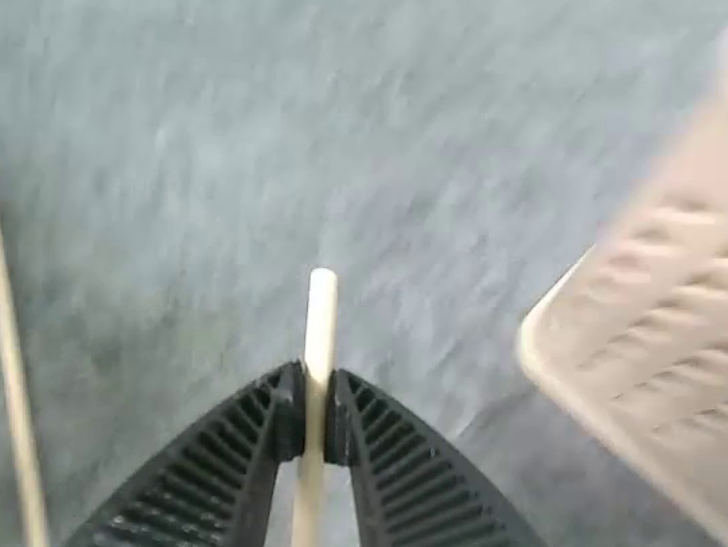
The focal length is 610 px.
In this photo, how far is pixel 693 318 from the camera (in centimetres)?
15.1

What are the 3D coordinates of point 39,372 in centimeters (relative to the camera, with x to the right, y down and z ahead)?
(-13.6, 4.2, 25.3)

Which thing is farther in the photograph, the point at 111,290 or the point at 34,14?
the point at 34,14

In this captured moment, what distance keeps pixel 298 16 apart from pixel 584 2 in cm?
15.2

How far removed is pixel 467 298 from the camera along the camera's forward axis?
10.32 inches

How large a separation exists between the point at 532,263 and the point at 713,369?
0.370 feet

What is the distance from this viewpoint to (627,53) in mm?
316

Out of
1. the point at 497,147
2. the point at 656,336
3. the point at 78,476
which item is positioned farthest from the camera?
the point at 497,147

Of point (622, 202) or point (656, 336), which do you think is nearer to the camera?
point (656, 336)

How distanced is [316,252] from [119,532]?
7.68 inches

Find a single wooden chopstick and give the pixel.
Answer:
(319,315)

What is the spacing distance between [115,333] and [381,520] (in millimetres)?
203

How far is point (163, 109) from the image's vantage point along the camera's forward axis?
1.004ft

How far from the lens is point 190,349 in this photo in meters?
0.26

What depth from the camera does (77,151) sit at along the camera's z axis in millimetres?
297

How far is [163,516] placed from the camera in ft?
0.28

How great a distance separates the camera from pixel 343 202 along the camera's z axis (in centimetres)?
28.2

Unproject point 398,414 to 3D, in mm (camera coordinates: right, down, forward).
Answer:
(7, 26, 115)
